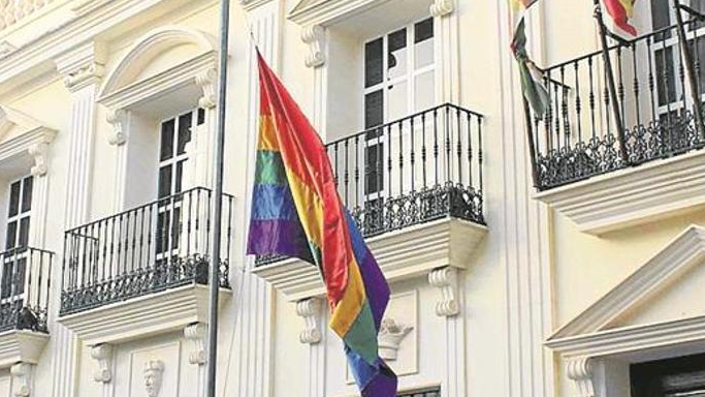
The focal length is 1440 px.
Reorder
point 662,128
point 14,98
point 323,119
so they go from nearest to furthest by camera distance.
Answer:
point 662,128 → point 323,119 → point 14,98

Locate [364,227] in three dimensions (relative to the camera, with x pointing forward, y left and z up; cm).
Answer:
(1070, -9, -22)

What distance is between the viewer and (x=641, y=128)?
9.10 metres

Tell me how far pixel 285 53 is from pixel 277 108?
2.57 meters

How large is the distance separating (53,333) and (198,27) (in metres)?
3.26

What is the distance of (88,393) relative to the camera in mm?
13272

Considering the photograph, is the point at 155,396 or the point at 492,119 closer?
the point at 492,119

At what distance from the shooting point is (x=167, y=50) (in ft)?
44.9

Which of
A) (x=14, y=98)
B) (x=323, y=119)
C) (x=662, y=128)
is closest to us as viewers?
(x=662, y=128)

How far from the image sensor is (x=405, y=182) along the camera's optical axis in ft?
36.2

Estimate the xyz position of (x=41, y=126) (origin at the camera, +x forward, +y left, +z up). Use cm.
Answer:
(1471, 319, 74)

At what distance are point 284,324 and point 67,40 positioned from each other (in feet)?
15.4

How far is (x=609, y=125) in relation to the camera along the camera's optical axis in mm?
9403

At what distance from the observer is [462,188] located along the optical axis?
1022 centimetres

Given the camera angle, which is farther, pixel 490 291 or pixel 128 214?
pixel 128 214

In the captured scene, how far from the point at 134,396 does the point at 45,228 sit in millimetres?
2539

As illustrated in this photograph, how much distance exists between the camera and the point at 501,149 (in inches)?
404

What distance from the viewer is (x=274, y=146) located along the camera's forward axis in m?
9.79

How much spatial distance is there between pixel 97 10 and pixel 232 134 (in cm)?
258

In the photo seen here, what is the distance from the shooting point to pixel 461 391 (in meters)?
10.00

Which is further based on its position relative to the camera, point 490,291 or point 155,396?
point 155,396

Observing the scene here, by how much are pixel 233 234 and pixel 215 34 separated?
2052mm

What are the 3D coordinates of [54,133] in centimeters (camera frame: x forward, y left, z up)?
(1468, 306, 66)
